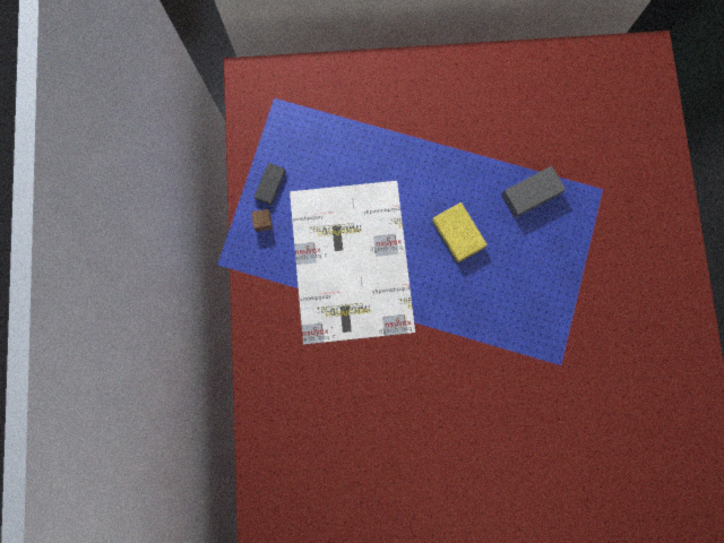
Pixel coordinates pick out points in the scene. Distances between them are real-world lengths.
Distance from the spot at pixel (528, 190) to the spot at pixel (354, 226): 33.7 cm
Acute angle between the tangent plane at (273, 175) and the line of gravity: 89°
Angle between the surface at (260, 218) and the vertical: 90°
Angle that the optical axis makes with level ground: 80°
